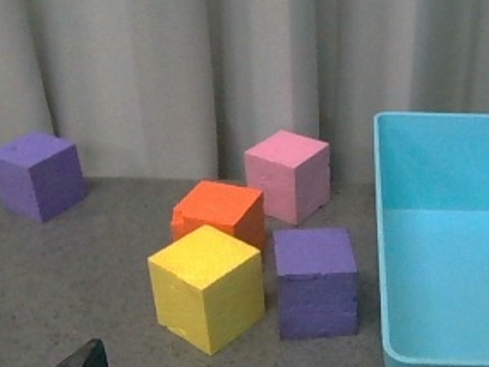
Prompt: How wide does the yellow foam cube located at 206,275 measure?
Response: Around 8.0 cm

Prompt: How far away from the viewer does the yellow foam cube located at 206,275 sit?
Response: Around 47.7 cm

